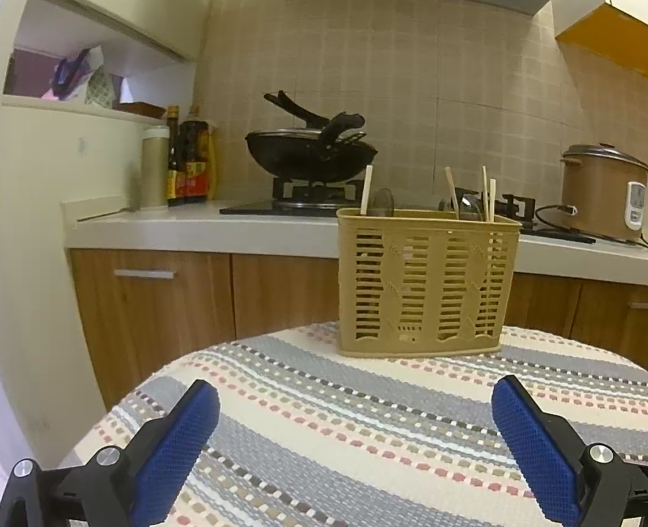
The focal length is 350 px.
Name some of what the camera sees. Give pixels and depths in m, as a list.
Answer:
- striped woven cloth (385,478): 0.194 m
- rice cooker (604,192): 0.653 m
- black wok (312,155): 0.680 m
- kitchen counter (187,231): 0.532 m
- tan slotted utensil basket (428,282): 0.330 m

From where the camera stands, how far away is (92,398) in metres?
0.642

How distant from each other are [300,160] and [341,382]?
509 mm

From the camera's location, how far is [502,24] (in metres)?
0.863

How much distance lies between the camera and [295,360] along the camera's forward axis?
1.141 feet

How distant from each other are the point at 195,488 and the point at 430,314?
0.266 m

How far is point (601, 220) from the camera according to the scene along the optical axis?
2.204ft

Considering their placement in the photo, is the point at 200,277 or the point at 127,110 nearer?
the point at 200,277

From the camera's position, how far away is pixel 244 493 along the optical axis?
182mm

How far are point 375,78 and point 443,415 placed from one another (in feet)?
3.338

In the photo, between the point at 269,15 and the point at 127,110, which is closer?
the point at 127,110

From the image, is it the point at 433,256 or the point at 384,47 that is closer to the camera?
the point at 433,256

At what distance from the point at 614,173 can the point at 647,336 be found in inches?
16.27

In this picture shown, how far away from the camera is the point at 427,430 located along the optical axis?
0.239 meters

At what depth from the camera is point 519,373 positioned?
0.301 m

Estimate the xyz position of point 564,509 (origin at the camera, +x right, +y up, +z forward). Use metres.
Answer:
(0.053, -0.055, 0.049)

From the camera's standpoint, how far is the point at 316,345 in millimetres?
380

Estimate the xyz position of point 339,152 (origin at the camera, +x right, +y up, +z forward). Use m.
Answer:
(0.028, 0.224, 0.679)
